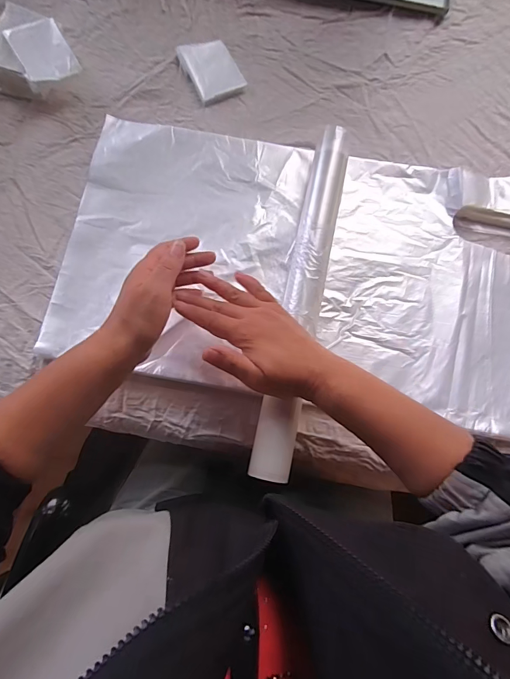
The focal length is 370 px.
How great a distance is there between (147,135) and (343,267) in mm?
290

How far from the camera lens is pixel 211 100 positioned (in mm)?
499

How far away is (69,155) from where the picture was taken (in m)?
0.473

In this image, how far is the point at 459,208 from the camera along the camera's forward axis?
445 millimetres

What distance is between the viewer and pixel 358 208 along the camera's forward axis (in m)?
0.453

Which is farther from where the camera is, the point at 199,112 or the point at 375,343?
the point at 199,112

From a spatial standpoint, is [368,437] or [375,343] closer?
[368,437]

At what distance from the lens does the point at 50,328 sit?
0.404 metres

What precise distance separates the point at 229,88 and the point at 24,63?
246 mm

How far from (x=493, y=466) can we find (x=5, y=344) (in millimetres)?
476

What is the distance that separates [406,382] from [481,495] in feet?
0.500

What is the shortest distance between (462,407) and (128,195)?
448 millimetres

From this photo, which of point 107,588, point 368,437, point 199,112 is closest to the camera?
point 107,588

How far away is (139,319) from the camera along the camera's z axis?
300mm

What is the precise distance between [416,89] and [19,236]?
54.6 cm

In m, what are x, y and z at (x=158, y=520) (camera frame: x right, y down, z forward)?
(-0.069, 0.131, 0.261)

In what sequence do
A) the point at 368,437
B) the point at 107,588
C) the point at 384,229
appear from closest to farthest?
the point at 107,588 < the point at 368,437 < the point at 384,229

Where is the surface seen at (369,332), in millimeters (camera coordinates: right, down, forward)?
(128, -7, 415)

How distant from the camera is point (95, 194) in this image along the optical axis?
0.448m

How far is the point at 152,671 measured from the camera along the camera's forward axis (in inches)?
5.01

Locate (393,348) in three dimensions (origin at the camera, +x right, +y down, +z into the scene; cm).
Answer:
(15.4, 1.1, 40.9)

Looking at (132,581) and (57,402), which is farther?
(57,402)

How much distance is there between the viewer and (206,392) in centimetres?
39.8
